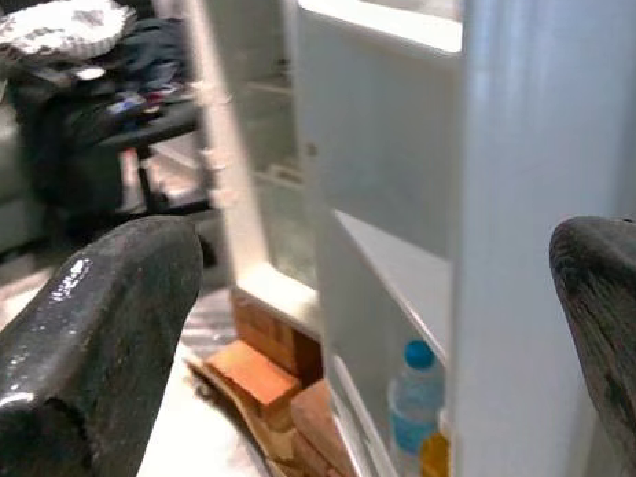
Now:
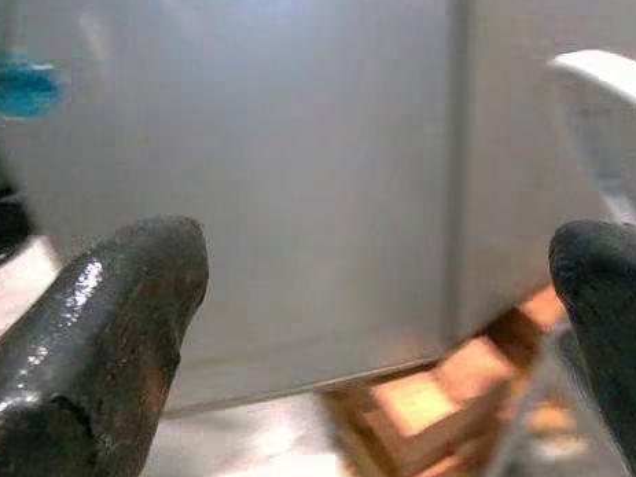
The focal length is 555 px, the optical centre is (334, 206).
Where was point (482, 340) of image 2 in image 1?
hidden
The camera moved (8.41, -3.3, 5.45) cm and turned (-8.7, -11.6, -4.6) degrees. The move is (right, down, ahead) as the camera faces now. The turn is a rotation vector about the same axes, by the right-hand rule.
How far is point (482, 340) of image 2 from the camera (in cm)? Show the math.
Match in image 1: hidden, so can't triangulate
Estimated depth ≈ 86.9 cm
